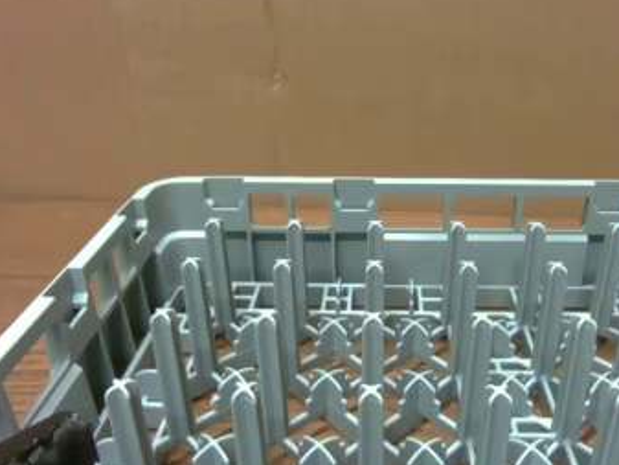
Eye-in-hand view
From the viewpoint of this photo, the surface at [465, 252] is 17.1 inches away.
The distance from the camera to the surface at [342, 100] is 23.3 inches.
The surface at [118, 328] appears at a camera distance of 14.8 inches.
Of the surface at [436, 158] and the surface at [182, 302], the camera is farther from the surface at [436, 158].
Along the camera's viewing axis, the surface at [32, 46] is 24.6 inches out.
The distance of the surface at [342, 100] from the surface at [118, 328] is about 12.7 inches.
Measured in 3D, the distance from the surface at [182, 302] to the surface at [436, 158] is 11.9 inches.
